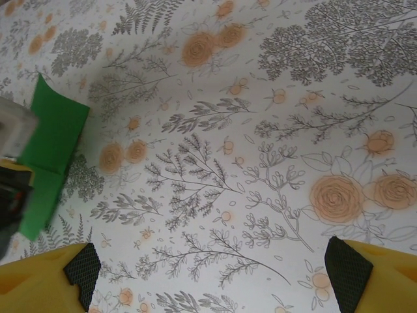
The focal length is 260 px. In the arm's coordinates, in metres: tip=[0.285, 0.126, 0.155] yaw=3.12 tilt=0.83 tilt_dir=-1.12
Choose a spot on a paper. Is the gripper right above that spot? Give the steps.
Paper: at (55, 139)
Where the gripper would land: (286, 237)
Error right in the picture ≈ -0.301 m
Error up in the picture ≈ 0.132 m
Picture right, in the arm's axes = (cos(yaw), sin(yaw)) = (cos(3.12), sin(3.12)) = (-1.000, 0.022)
Picture up, in the arm's axes = (-sin(yaw), cos(yaw)) = (-0.022, -1.000)
Move = error right × picture right + error up × picture up = -0.301 × (-1.000, 0.022) + 0.132 × (-0.022, -1.000) = (0.298, -0.139) m
New position = tip + move = (0.285, 0.126) + (0.298, -0.139) = (0.583, -0.013) m
Distance to move = √(0.298² + (-0.139)²) = 0.329 m
Lined up (within 0.02 m)? 0.329 ≥ 0.02, so no
